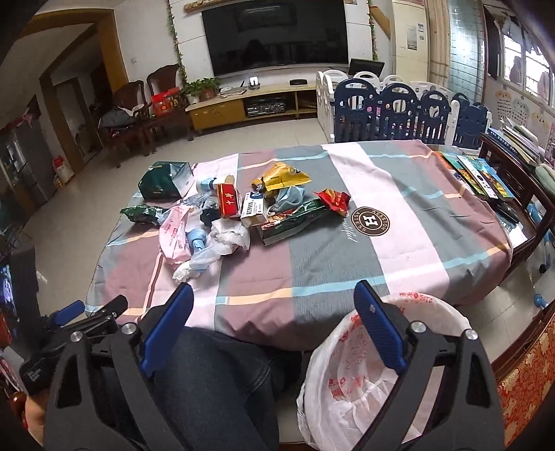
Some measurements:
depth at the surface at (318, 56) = 76.8 in.
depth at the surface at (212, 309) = 12.1 in.
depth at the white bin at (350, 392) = 12.7 in.
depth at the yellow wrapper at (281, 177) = 16.6 in.
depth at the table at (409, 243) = 13.7 in.
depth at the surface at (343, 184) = 19.6 in.
